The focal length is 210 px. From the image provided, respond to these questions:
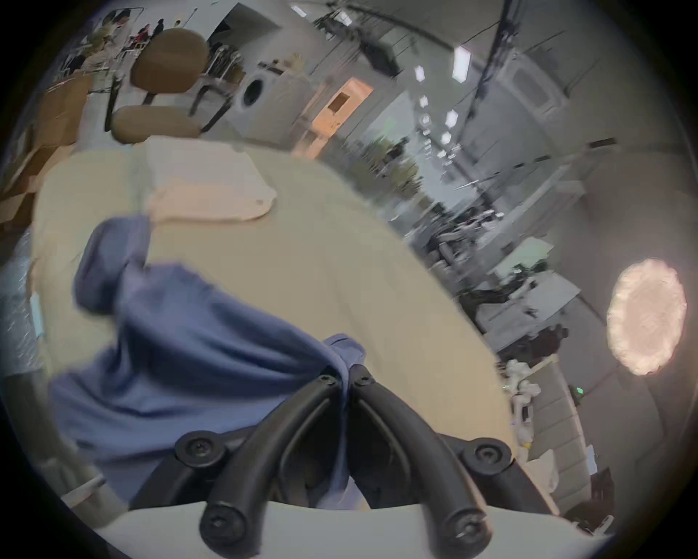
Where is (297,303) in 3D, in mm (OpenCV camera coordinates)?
(-80, 35, 308)

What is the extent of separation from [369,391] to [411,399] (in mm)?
342

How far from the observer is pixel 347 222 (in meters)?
0.665

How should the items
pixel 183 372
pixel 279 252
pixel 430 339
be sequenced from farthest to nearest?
pixel 430 339, pixel 279 252, pixel 183 372

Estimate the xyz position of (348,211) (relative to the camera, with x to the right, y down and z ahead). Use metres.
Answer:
(-0.003, -0.263, 0.756)

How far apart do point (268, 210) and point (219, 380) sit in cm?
34.7

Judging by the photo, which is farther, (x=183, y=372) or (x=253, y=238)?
(x=253, y=238)

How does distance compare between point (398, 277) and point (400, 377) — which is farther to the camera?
point (398, 277)

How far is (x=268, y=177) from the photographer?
0.488 metres

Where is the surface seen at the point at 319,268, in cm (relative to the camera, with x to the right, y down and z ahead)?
(-5.9, -2.3, 40.1)

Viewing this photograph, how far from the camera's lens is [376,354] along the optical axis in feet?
1.180

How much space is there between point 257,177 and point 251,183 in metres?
0.055

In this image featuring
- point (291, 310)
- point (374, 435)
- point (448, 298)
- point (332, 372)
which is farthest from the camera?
point (448, 298)

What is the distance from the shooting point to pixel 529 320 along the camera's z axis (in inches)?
90.77

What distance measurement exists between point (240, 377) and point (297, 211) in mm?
423

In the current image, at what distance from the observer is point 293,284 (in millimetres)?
326

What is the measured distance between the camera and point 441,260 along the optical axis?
3796 millimetres

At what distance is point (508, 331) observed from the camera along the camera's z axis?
2576 mm

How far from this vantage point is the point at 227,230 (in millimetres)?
285

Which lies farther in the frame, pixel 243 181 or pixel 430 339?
pixel 430 339

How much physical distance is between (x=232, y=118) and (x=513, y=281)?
162.50 inches

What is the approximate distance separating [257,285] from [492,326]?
3.940 meters

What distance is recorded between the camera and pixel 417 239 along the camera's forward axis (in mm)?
4665
